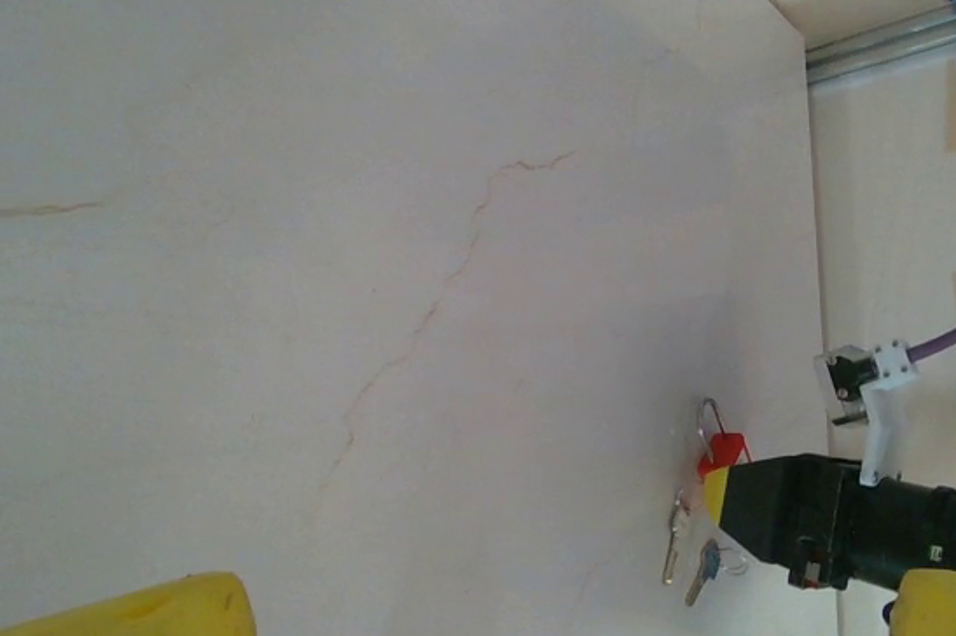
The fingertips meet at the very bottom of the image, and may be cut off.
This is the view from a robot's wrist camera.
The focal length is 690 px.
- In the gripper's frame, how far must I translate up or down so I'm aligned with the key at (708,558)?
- down by 25.3 centimeters
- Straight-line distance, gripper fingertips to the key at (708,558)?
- 39.4 centimeters
